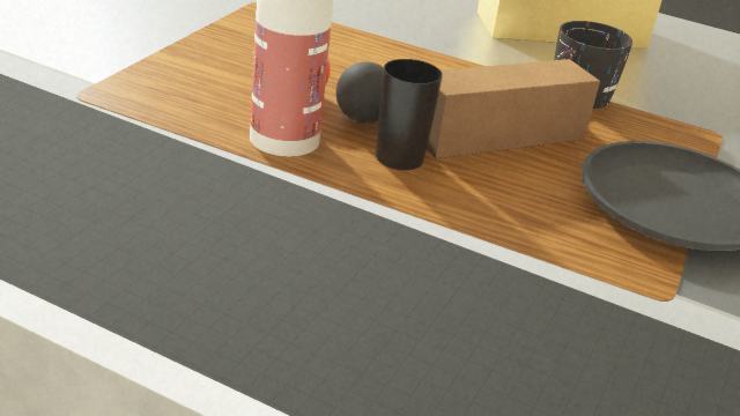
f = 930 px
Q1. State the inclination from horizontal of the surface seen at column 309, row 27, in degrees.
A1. 90 deg

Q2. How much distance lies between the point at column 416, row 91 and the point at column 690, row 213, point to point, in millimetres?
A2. 257 mm

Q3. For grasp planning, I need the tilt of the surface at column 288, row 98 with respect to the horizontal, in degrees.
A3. 90 deg

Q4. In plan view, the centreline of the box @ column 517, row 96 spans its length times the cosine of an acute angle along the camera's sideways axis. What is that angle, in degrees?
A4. 25 deg

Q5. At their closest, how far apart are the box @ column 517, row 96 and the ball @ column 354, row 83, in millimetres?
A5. 20 mm

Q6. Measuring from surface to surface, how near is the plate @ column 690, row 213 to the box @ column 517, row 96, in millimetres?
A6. 41 mm

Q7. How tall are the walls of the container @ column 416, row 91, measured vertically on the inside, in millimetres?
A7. 81 mm

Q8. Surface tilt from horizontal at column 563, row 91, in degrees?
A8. 90 deg

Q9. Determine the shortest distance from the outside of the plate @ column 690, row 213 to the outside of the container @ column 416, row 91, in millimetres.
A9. 135 mm

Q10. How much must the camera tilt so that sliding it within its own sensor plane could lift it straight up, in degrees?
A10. 32 deg

